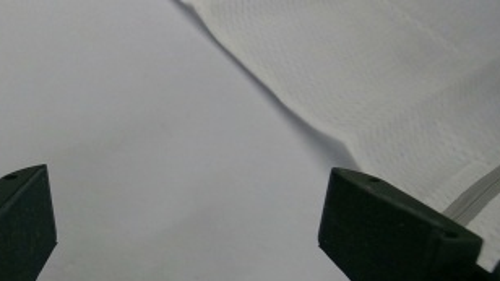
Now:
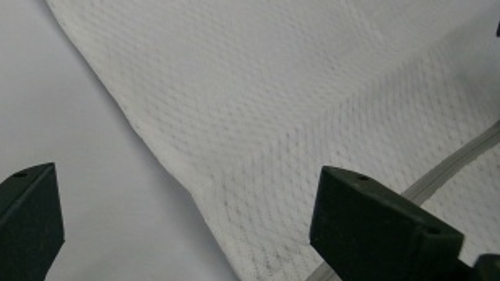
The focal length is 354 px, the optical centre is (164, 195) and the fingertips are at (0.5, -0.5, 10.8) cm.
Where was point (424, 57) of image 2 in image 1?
[499, 64]
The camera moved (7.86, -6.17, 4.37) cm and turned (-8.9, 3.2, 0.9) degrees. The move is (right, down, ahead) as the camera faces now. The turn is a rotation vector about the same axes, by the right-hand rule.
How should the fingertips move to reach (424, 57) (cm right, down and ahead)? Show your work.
In image 1: (499, 64)
Lens distortion: small
Without the rotation = (499, 64) rotated by (8.9, -3.2, -0.9) degrees = (483, 1)
Shift in x = 483 - 424 = 59 px
Pixels from centre = 483 - 164 = 319 px
Depth = (focal length * move right - pixels from centre * move ahead) / shift = (354 * 7.86 - 319 * 4.37) / 59 = (2782.44 - 1394.03) / 59 = 1388.41 / 59 = 23.5 cm
Right of the camera: about 17.5 cm
Down from the camera: about -9.3 cm
From the fingertips = (right, down, depth) - fingertips = (17.5, -9.3, 23.5) - (0.5, -0.5, 10.8) = (17.0, -8.8, 12.7) cm
Between the fingers? no
